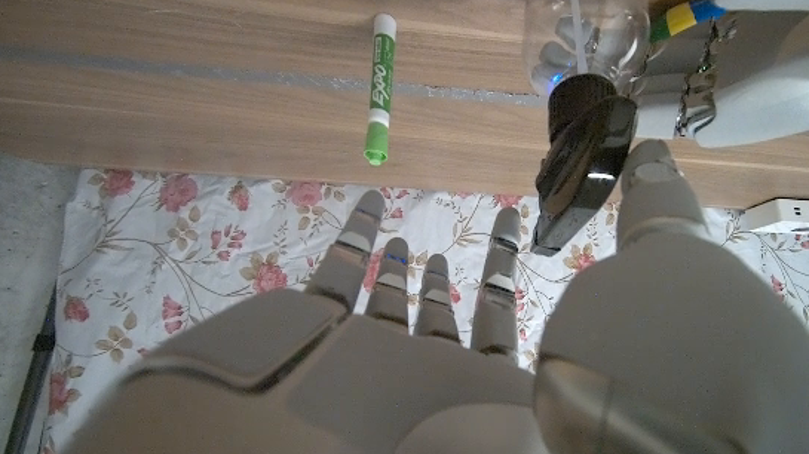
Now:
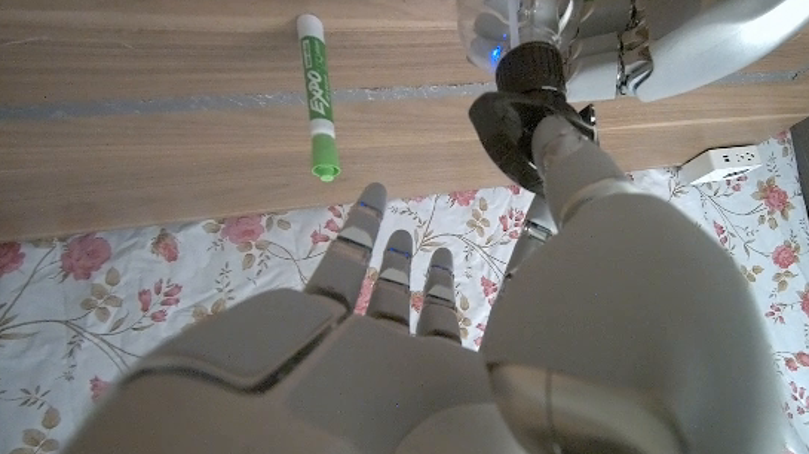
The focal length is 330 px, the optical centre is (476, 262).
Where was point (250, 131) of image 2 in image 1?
[322, 108]
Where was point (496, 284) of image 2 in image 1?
[524, 291]
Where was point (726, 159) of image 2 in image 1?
[797, 212]
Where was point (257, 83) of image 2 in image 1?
[334, 68]
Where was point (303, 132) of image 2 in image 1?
[365, 117]
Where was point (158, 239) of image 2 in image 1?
[234, 189]
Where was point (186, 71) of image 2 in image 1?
[278, 51]
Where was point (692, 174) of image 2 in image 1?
[755, 221]
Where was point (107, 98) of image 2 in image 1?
[214, 65]
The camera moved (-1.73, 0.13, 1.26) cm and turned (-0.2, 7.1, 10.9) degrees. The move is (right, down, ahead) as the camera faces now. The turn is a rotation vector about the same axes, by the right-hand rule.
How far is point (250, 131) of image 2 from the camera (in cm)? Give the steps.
Match in image 1: (322, 108)
Lens distortion: small, but non-square pixels can throw off triangulation
Depth by eye ≈ 35.0 cm
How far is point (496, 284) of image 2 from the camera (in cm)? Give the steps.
Match in image 1: (524, 291)
Lens distortion: small
With the camera's turn undone = (524, 291) rotated by (0.2, -7.1, -10.9) degrees = (487, 284)
Parallax in x = 487 − 496 = -9 px, too small to triangulate
Depth by eye ≈ 62.1 cm
